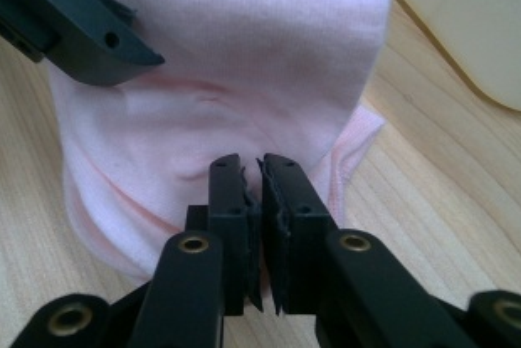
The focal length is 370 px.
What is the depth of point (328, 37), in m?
0.071
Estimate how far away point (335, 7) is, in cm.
6.9
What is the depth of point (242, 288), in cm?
6.6
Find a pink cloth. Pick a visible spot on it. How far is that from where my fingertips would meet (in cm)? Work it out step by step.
Where the fingertips would meet: pixel (248, 181), depth ≈ 11.2 cm
Pink cloth: pixel (263, 31), depth ≈ 7.2 cm
Forward = object depth - fingertip depth = 7.2 - 11.2 = -4.0 cm
Right of the fingertips ≈ 0.0 cm
Down from the fingertips ≈ -3.2 cm
Distance = √(forward² + right² + down²) = √((-4.0)² + 0.0² + (-3.2)²) = 5.1 cm
